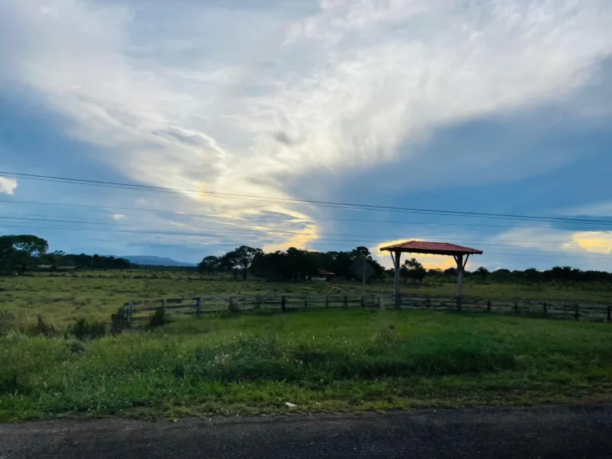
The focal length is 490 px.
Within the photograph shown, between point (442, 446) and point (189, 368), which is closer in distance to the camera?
point (442, 446)

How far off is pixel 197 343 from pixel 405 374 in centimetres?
441

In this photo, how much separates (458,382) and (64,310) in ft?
75.3

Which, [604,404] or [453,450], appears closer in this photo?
[453,450]

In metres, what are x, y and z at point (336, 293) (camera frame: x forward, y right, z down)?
(36.25, 2.29, 4.79)

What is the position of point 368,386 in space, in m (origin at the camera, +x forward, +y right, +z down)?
(7.55, 0.97, 2.44)

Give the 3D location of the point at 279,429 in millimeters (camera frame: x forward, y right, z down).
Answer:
(5512, -303, 2266)

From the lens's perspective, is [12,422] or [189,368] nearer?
[12,422]

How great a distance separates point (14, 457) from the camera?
4691 mm

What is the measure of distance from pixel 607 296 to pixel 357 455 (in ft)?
147

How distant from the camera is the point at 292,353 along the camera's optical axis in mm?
8961

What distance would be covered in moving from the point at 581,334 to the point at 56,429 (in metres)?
13.5

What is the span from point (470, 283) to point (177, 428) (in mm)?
59038

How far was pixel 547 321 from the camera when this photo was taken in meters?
19.9

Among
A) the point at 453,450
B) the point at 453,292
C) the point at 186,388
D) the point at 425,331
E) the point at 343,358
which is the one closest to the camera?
the point at 453,450

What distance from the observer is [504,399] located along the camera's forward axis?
22.4 feet

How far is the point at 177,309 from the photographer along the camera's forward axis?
19.8 metres

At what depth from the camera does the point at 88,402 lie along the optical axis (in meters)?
6.41

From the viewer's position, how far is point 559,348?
10812mm

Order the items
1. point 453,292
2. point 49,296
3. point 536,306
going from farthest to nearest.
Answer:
1. point 453,292
2. point 49,296
3. point 536,306

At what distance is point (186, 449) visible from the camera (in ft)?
16.1

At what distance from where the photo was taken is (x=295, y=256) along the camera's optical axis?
6425cm

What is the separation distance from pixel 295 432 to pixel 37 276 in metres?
72.3
